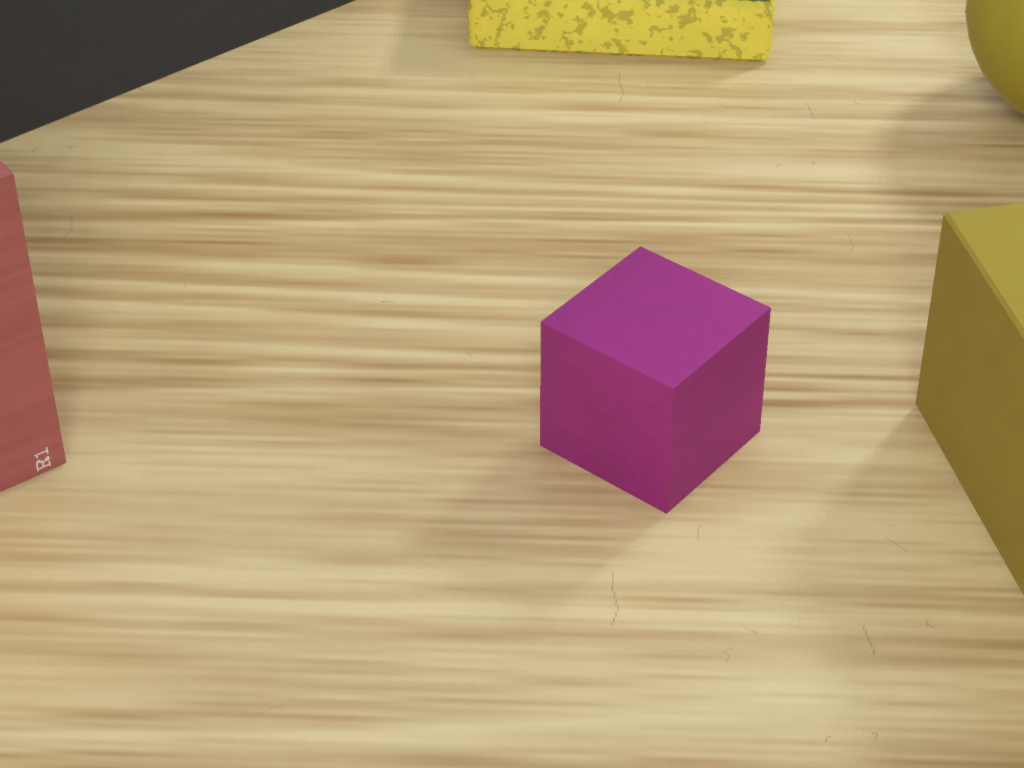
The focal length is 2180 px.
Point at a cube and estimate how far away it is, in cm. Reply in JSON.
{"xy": [652, 377], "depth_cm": 45.6}
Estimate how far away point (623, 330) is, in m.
0.469
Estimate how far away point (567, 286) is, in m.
0.540
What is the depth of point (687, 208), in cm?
56.5
